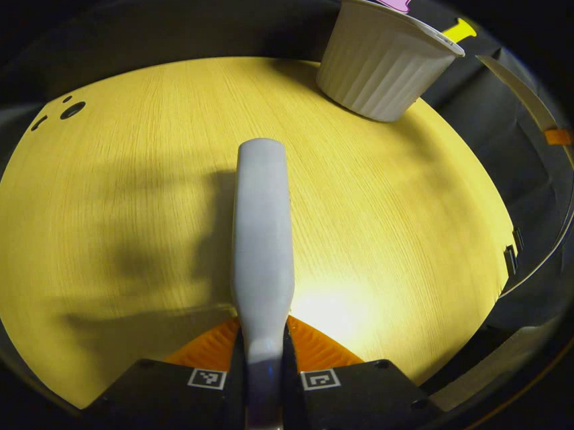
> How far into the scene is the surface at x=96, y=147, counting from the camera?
about 0.162 meters
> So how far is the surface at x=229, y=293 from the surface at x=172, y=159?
about 0.152 meters
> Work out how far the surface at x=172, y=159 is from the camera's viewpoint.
about 0.182 meters
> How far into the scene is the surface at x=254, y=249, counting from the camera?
about 0.110 meters
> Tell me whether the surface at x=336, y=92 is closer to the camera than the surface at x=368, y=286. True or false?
false
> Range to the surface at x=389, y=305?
about 0.178 meters
